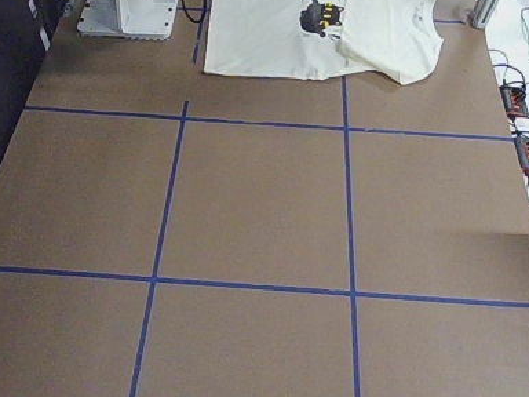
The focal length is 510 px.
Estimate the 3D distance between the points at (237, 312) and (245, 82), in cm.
58.8
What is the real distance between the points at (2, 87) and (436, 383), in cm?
114.4
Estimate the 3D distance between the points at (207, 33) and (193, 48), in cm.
6.4
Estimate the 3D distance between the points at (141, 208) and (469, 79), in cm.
89.0
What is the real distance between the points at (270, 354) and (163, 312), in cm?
22.0
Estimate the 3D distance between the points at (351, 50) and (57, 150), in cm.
78.8
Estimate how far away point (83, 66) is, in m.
1.350
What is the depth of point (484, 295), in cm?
100.4
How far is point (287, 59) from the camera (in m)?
1.362
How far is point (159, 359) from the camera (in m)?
0.937
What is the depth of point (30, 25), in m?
1.380
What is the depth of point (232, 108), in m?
1.272
